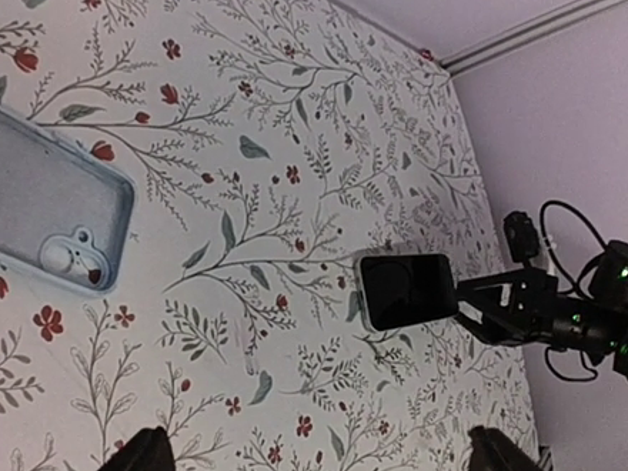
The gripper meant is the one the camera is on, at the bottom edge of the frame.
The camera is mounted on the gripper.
Q: With respect to the gripper, is the phone located on the left or on the right?
A: Right.
Q: How far to go forward till I'm level with the phone? Measure in m. A rough figure will do.
A: 0.33 m.
